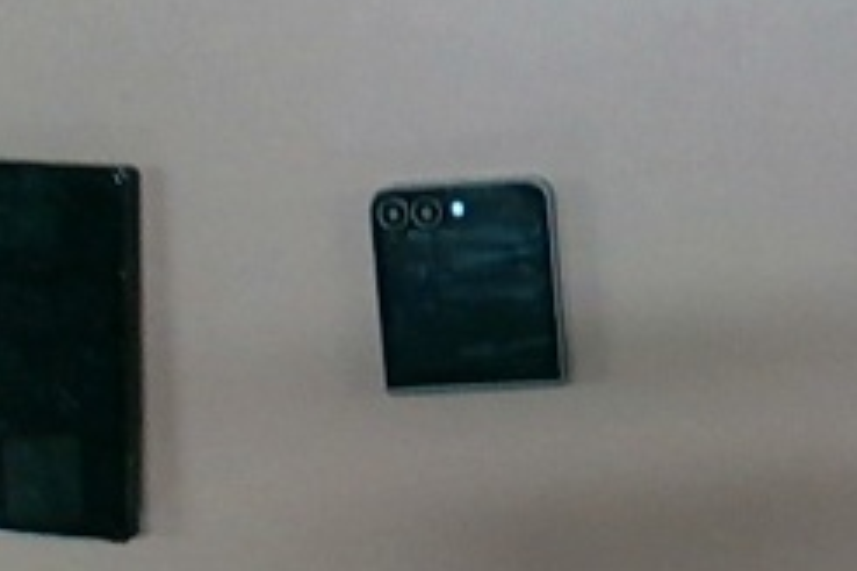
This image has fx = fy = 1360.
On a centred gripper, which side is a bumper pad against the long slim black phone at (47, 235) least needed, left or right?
Right.
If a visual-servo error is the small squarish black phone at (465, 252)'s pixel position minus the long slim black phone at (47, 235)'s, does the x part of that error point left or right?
Right.
